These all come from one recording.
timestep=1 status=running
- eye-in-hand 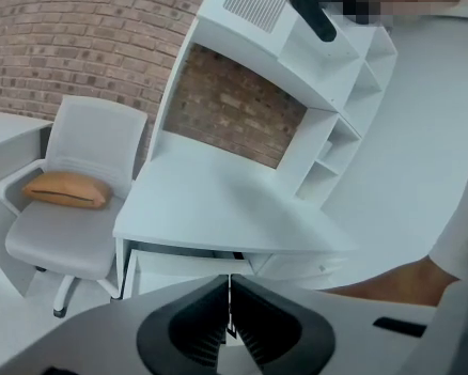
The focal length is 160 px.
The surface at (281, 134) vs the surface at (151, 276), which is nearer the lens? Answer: surface at (151, 276)
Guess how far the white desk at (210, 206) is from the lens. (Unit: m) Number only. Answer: 0.448
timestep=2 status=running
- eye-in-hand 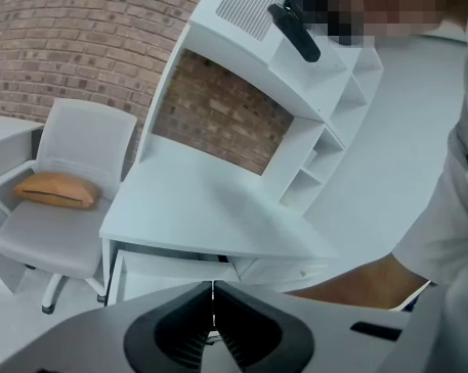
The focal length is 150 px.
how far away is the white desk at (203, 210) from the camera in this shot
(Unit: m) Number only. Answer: 0.438
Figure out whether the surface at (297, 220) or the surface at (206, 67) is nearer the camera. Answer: surface at (206, 67)
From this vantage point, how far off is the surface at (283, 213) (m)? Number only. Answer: 0.802
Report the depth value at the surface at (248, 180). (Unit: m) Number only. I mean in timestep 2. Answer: 0.954
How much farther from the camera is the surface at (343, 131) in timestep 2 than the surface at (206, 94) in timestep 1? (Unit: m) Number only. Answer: 0.122
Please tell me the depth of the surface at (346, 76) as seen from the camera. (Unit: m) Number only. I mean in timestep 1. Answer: 0.630
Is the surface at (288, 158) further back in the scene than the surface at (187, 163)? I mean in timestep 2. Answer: yes
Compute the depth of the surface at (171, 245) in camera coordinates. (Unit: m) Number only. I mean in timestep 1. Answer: 0.295
